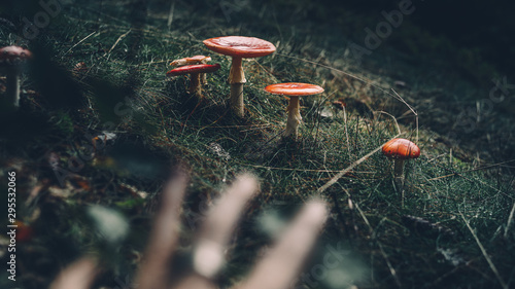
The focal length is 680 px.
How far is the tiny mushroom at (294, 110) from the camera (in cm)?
112.8
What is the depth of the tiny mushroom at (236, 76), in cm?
113.7
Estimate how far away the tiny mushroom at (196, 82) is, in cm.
115.8
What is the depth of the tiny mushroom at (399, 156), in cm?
109.0
